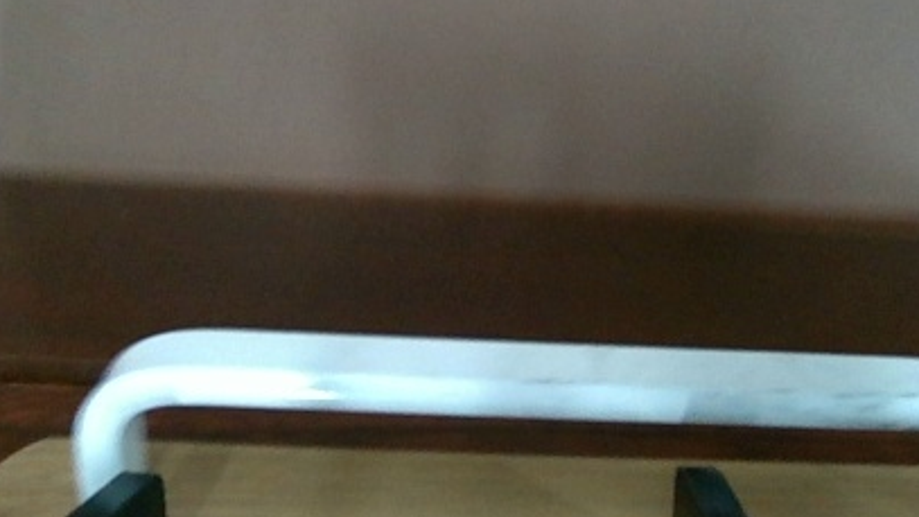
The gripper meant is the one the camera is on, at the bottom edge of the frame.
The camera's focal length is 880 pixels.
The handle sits 1.9 inches from the gripper's fingertips.
